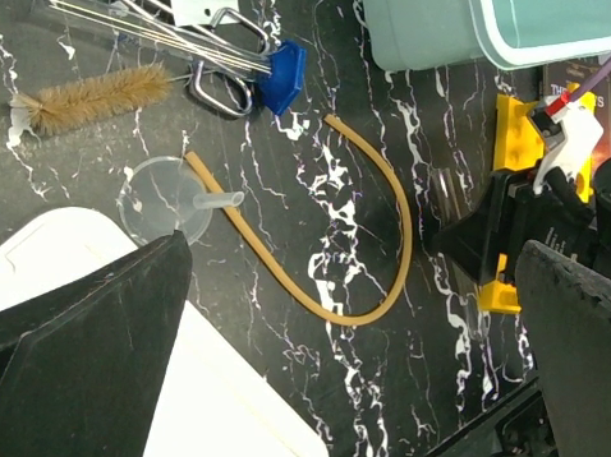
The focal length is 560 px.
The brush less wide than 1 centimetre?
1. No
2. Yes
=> 1
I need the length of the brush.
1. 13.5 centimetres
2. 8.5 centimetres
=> 2
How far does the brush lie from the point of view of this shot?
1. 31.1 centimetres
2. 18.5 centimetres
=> 1
